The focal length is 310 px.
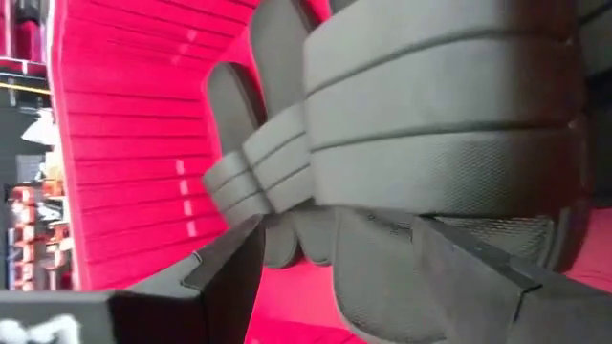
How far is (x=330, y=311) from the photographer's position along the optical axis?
32.9cm

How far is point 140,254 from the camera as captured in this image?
1.275 feet

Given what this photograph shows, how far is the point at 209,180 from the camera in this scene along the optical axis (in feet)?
1.232

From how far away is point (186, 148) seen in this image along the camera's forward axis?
46.7cm

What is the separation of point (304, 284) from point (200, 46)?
347 millimetres

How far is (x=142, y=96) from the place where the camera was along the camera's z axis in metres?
0.445

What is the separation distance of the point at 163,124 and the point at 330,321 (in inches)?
13.93

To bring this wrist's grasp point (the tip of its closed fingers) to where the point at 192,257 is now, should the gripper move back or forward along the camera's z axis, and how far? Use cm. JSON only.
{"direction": "back", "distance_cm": 3.9}

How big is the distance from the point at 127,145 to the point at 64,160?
7.2cm

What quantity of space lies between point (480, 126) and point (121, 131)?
0.440m

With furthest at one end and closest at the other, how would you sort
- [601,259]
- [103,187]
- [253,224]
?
[103,187] > [601,259] > [253,224]

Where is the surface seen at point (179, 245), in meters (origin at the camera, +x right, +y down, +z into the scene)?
(-0.176, 0.099, 0.422)

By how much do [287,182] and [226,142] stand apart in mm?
164

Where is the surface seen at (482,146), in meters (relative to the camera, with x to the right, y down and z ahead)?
(0.063, -0.010, 0.110)

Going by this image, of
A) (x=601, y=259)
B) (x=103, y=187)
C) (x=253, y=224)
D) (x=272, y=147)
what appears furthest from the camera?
(x=103, y=187)

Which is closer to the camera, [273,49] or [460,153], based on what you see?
[460,153]

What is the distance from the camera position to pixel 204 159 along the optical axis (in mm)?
481

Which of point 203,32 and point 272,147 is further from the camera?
point 203,32

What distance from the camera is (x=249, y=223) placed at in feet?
0.311

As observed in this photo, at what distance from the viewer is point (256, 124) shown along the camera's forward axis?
0.374m

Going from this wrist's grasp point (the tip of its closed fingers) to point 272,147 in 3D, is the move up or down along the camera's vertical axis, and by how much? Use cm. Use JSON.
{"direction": "up", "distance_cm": 4.3}

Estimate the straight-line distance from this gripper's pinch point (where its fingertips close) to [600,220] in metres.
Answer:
0.169

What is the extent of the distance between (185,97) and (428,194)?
17.94 inches

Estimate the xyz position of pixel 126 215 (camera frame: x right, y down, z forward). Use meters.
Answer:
(-0.231, 0.054, 0.392)

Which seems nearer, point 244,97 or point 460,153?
point 460,153

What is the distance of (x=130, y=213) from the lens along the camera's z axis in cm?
39.5

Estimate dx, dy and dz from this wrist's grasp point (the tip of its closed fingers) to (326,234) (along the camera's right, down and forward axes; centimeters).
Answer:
(0.8, 4.1, 19.1)
